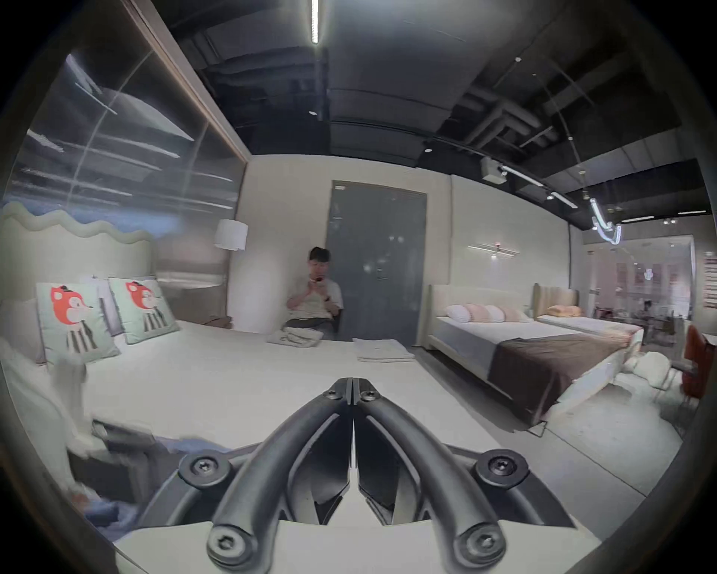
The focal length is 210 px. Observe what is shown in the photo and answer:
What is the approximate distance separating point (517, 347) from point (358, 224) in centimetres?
241.4

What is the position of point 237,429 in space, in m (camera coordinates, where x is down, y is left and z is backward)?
(0.349, 0.300, -0.396)

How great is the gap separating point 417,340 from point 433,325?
1.270 ft

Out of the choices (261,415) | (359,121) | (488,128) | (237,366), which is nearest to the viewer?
(261,415)

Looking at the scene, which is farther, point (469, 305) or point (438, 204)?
point (438, 204)

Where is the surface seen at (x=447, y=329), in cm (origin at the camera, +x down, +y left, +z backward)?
(50.0, -108.0, -241.1)

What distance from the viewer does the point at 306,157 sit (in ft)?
9.061

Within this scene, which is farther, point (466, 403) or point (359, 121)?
point (359, 121)

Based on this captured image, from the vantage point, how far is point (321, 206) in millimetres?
2814

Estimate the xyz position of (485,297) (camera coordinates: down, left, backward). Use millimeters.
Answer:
(143, -1933, -2871)

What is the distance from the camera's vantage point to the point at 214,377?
61.1cm

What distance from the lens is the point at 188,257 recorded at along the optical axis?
5.729 ft

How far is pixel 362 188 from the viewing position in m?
2.866

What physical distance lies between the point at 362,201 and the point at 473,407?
280.1cm

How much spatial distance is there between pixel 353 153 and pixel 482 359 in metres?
3.090

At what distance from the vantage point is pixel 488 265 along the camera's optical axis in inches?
121.15

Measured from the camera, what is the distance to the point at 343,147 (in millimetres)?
2619

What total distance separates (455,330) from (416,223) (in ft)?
5.354

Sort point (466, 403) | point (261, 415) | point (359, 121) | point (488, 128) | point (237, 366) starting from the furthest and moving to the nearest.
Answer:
point (488, 128), point (359, 121), point (466, 403), point (237, 366), point (261, 415)

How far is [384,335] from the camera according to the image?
9.764 ft

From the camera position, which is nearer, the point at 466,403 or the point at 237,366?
the point at 237,366

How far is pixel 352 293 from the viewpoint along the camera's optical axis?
290.2 cm

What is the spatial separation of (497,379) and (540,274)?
3281 mm
